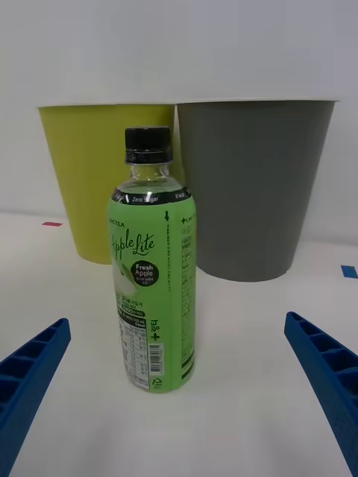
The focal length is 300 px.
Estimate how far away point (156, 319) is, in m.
0.209
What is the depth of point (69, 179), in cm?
40.8
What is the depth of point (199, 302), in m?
0.363
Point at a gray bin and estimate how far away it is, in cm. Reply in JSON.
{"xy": [251, 182], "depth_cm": 33.7}
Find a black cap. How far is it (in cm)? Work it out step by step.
Location: (148, 144)
Endpoints: (125, 145), (170, 145)
Size in pixels = 170 - 125 = 45 px
True size ≈ 2.8 cm
Distance from the camera = focal length * true size / size in pixels = 300 * 2.8 / 45 = 18.7 cm
